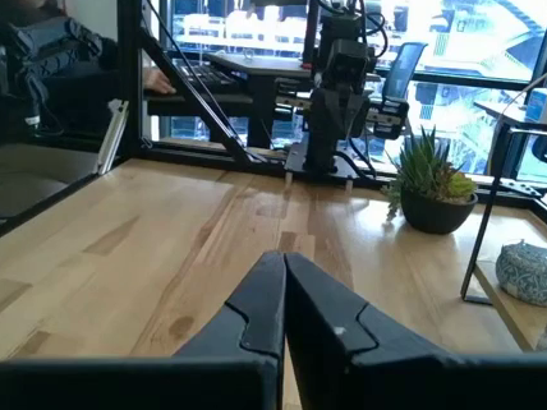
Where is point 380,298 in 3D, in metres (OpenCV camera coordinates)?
(0.109, 0.096, 0.436)

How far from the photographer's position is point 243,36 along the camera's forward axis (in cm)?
325.8

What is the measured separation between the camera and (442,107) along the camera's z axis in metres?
3.711

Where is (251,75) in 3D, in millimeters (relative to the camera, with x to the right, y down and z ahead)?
(-67, -381, 1213)

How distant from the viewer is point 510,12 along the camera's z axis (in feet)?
11.450

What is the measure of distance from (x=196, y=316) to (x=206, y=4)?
3.360m

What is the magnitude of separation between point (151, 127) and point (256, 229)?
1.318 feet

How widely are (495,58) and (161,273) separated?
398.3cm

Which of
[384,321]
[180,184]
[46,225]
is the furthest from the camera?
[180,184]

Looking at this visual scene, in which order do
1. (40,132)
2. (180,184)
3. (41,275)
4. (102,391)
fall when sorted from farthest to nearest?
(40,132), (180,184), (41,275), (102,391)

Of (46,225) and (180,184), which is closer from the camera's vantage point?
(46,225)

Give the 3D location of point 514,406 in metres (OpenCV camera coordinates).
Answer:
(0.021, 0.018, 0.038)

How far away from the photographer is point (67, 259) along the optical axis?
436 mm

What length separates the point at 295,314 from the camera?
0.085 metres

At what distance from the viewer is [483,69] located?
363.6cm

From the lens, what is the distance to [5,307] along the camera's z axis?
0.356 meters

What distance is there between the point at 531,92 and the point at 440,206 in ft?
7.267

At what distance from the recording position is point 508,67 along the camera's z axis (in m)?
3.613

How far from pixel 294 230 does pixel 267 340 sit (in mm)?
501

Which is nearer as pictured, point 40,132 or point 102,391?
point 102,391

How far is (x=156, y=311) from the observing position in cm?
37.7

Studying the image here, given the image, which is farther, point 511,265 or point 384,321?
point 511,265

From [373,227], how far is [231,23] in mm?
3073
